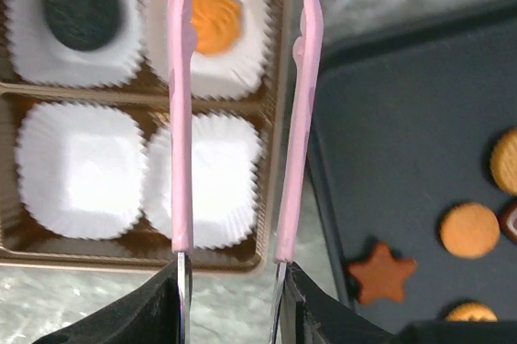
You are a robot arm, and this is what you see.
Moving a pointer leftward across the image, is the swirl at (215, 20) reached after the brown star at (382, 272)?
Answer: yes
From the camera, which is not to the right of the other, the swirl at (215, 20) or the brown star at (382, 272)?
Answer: the swirl
